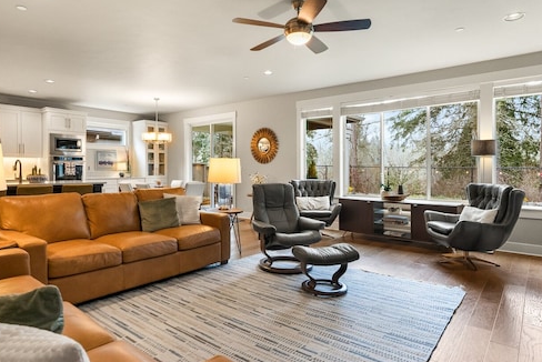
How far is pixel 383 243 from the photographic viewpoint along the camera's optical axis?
17.3 ft

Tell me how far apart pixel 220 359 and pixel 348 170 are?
5597 mm

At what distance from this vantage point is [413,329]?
2.47 metres

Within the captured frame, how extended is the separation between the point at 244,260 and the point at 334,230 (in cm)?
246

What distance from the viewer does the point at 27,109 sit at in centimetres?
697

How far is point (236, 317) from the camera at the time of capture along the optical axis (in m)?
2.65

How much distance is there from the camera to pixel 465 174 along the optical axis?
512 cm

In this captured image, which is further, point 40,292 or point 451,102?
point 451,102

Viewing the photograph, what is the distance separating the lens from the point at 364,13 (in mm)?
3421

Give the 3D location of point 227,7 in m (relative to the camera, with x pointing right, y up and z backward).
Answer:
(-0.42, 1.64, -3.26)

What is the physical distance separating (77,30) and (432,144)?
16.6 ft

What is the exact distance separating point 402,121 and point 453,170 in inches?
44.5

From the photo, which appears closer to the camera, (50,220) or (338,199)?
(50,220)

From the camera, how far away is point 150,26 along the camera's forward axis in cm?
366

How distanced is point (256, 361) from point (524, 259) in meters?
4.08

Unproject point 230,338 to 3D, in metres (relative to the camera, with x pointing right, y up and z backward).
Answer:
(-0.28, -1.09, -2.32)

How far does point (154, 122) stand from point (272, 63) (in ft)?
16.6

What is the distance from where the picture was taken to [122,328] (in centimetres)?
246

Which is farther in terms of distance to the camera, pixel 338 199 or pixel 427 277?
pixel 338 199

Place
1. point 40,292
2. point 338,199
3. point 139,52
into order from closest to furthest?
point 40,292, point 139,52, point 338,199

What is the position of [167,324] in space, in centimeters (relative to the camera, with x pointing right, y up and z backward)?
(-78, -108, -251)

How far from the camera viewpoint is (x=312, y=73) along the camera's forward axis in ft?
18.0

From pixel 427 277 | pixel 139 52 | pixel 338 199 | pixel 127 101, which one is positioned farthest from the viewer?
pixel 127 101
